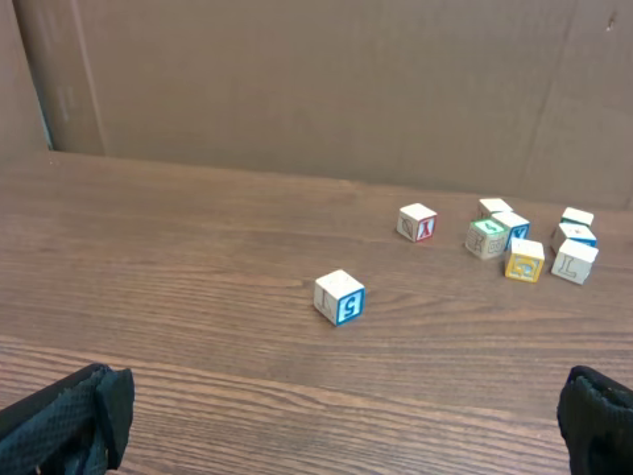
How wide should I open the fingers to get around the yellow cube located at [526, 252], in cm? 3.4
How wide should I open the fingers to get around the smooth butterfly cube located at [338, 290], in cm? 4.5
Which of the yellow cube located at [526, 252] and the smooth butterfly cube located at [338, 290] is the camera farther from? yellow cube
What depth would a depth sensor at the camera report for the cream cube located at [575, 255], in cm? 41.8
